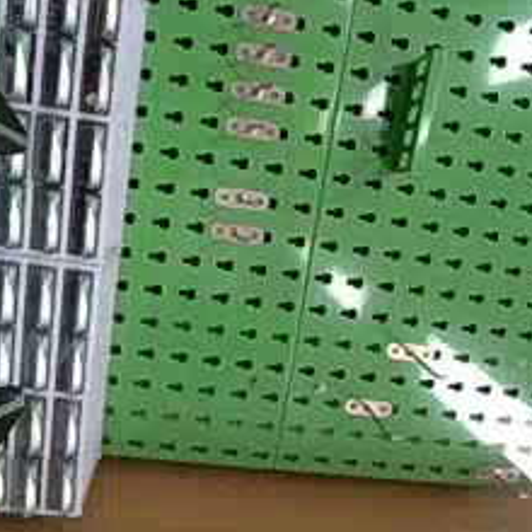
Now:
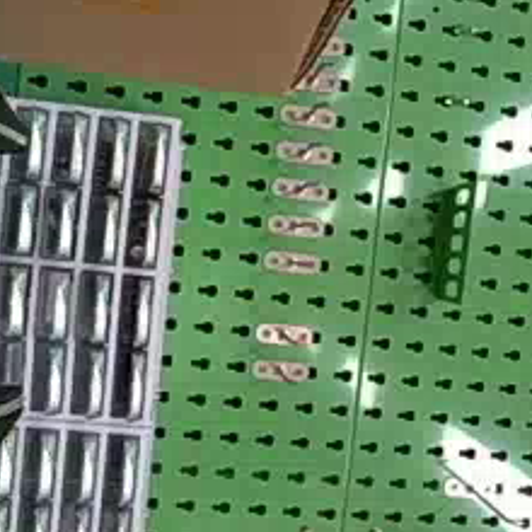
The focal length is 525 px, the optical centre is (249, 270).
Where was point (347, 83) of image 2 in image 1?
out of view
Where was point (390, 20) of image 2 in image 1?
out of view
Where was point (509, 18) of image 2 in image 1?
out of view
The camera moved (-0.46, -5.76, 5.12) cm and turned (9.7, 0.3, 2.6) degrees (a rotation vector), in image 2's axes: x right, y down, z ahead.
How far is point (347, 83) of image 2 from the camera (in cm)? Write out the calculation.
Match in image 1: out of view, so can't triangulate
Depth ≈ 72.5 cm
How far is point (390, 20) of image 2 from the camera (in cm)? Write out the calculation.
Match in image 1: out of view, so can't triangulate
Depth ≈ 73.0 cm
